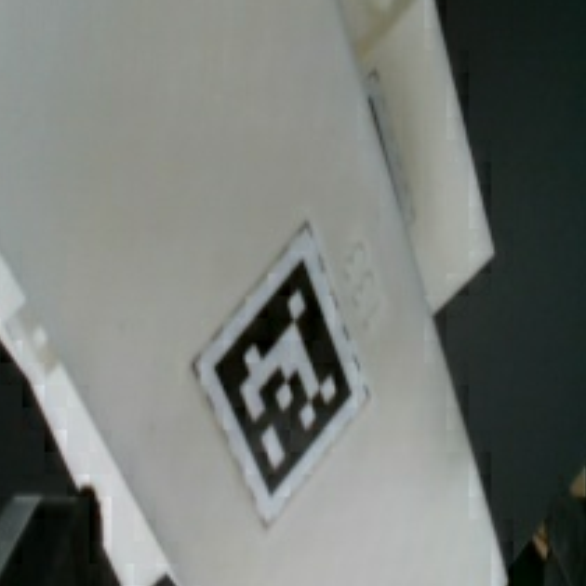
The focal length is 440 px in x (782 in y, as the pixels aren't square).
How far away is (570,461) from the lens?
0.296 metres

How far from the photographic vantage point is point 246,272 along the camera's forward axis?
76 millimetres

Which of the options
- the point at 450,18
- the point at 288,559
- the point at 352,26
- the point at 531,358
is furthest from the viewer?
the point at 531,358

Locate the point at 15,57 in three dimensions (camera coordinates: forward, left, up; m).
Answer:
(0.066, 0.041, 0.020)

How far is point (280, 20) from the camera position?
71 millimetres

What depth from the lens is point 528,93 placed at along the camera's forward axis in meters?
0.253

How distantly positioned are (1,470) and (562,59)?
33.7 centimetres

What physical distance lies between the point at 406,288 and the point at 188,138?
4.3 centimetres

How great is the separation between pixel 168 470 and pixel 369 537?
0.042 metres

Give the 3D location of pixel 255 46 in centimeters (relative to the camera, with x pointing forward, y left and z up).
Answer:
(7.0, 0.6, 2.2)

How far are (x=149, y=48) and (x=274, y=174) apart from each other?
0.073 ft

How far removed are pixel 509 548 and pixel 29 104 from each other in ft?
1.045

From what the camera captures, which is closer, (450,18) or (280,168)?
(280,168)

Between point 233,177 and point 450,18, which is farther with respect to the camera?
point 450,18

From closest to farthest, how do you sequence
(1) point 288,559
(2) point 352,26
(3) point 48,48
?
1. (3) point 48,48
2. (1) point 288,559
3. (2) point 352,26

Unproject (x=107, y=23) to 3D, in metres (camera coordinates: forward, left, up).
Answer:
(0.067, 0.028, 0.023)

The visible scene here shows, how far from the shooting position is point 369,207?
3.15 inches

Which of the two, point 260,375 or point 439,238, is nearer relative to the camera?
point 260,375

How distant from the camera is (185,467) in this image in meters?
0.079

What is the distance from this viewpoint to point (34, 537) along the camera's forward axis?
66 mm

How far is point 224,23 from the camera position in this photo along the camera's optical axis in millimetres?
69

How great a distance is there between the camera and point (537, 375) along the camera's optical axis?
284 millimetres
